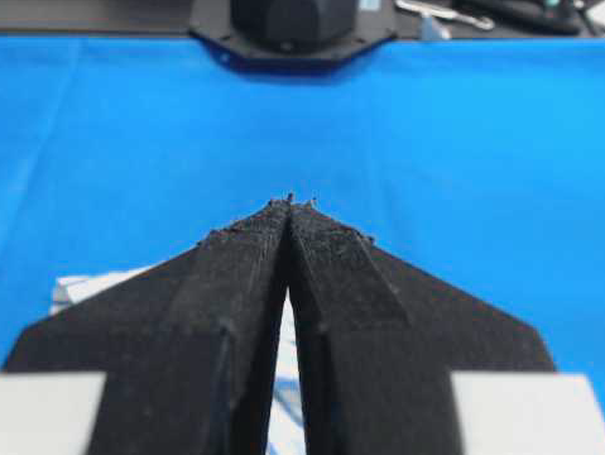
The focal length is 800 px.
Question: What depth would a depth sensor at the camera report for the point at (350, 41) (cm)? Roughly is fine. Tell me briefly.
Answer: Estimated at 76 cm.

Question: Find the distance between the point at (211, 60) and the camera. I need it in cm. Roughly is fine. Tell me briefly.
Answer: Somewhere near 76 cm.

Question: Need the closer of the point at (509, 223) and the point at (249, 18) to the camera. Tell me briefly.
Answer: Going with the point at (509, 223).

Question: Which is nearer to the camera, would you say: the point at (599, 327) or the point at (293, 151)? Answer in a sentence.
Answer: Pretty sure it's the point at (599, 327).

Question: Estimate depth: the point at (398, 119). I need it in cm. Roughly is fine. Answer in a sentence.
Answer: That's 69 cm.

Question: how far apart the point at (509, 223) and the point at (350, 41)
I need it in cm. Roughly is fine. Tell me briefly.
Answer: 27 cm or so.

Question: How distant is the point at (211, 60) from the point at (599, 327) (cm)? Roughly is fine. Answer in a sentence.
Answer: The distance is about 69 cm.

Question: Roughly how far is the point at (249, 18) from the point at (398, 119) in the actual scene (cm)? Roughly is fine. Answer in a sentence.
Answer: It comes to 18 cm.

